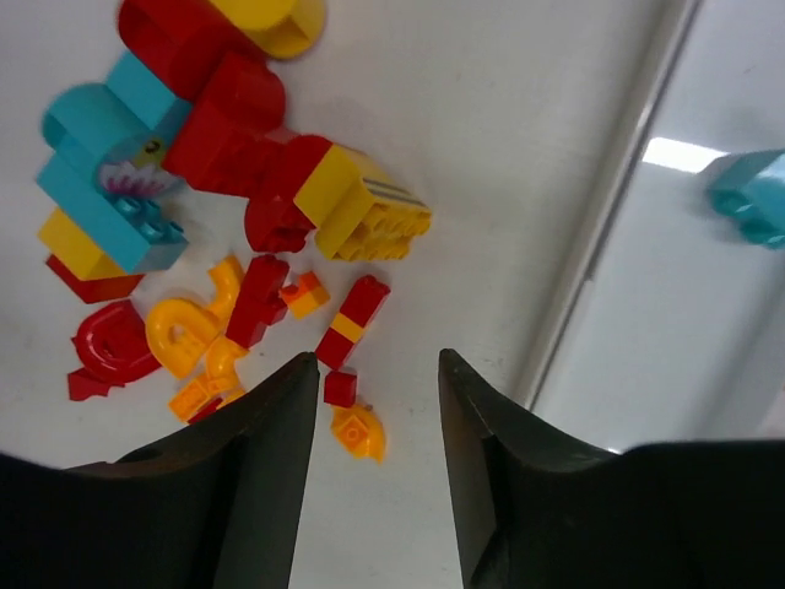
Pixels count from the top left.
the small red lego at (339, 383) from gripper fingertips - 12 cm
